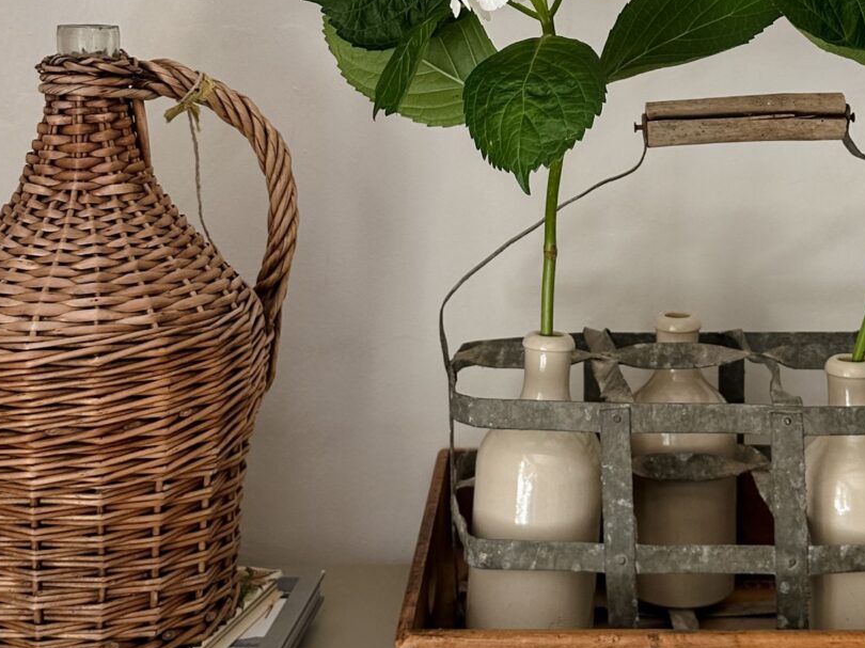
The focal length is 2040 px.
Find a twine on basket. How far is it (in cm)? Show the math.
Pixel: (194, 127)
Edges: (198, 74), (209, 241)
Apparent size = sqrt((209 - 198)^2 + (241 - 74)^2) = 167 px
True size ≈ 10.1 cm
Depth = focal length * true size / apparent size = 2040 * 10.1 / 167 = 123.4 cm
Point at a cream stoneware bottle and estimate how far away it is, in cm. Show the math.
Pixel: (536, 505)
Edges: (527, 629), (551, 333)
Apparent size = sqrt((551 - 527)^2 + (629 - 333)^2) = 297 px
True size ≈ 17.0 cm
Depth = focal length * true size / apparent size = 2040 * 17.0 / 297 = 116.8 cm
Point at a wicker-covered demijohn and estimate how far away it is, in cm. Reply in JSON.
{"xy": [88, 390], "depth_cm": 112.5}
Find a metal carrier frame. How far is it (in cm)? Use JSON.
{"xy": [793, 425], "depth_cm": 114.5}
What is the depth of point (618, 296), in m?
1.442
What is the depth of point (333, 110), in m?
1.443
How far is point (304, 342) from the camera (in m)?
1.446
